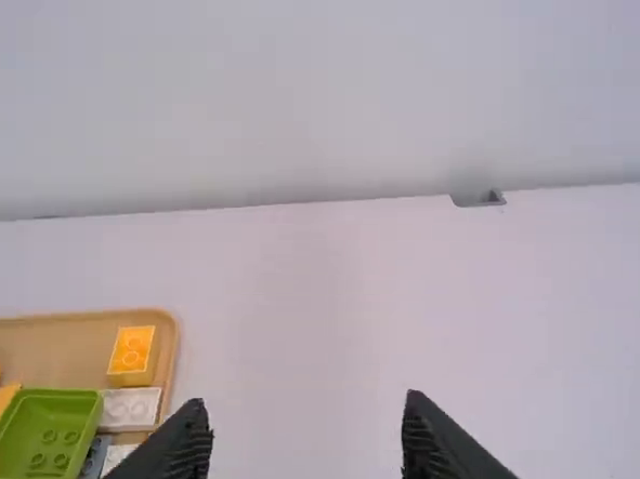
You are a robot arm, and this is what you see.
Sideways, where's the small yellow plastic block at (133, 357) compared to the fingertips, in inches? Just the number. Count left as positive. 5.6
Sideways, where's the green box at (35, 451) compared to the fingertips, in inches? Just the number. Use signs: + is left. 7.4
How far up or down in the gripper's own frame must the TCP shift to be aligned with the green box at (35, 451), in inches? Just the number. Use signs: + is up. -6.9
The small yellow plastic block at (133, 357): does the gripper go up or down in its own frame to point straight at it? down
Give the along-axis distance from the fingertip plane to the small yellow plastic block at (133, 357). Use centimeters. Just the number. 21.2
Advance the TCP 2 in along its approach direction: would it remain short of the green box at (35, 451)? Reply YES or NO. YES
